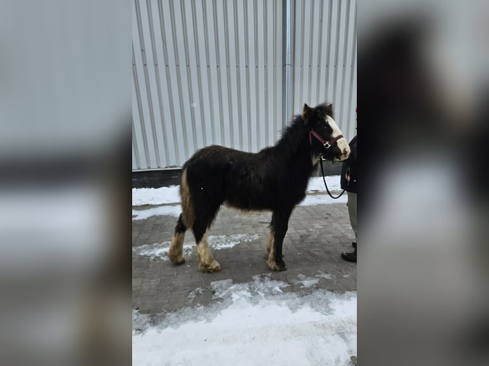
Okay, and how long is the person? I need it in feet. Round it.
5 feet.
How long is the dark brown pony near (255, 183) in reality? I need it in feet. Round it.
7 feet.
